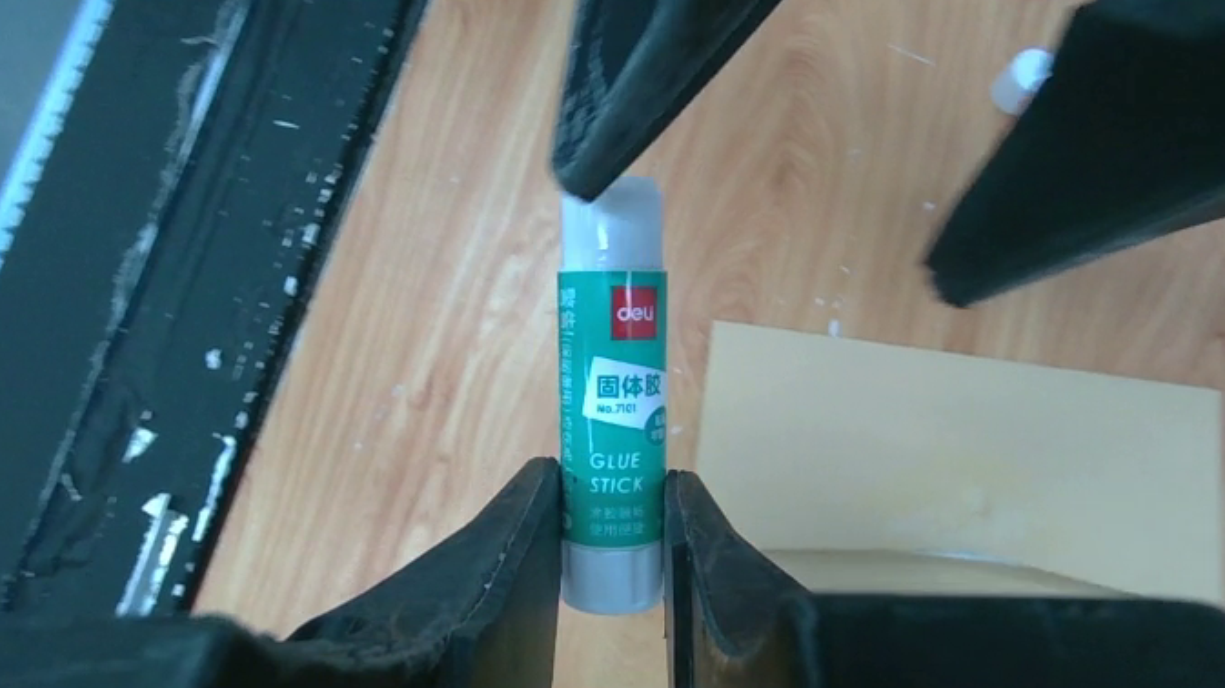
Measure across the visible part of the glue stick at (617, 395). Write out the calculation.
Physical span: about 1.8 cm
Edge pixels: (561, 395), (665, 395)
Span in pixels = 665 - 561 = 104 px
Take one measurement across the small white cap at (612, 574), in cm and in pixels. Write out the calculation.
Physical span: about 1.2 cm
Edge pixels: (612, 548), (612, 614)
Span in pixels = 614 - 548 = 66 px
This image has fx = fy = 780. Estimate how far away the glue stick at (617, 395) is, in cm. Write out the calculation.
Distance from the camera = focal length * physical span / span in pixels = 780 * 1.8 / 104 = 13.5 cm
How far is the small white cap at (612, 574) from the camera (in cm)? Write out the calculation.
Distance from the camera = focal length * physical span / span in pixels = 780 * 1.2 / 66 = 14.2 cm
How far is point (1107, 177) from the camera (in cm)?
12.7
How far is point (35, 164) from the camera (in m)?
0.325
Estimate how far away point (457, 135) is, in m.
0.336
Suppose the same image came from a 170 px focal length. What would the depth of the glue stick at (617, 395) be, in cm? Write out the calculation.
Distance from the camera = focal length * physical span / span in pixels = 170 * 1.8 / 104 = 2.9 cm
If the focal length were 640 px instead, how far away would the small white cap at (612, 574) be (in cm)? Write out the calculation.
Distance from the camera = focal length * physical span / span in pixels = 640 * 1.2 / 66 = 11.6 cm
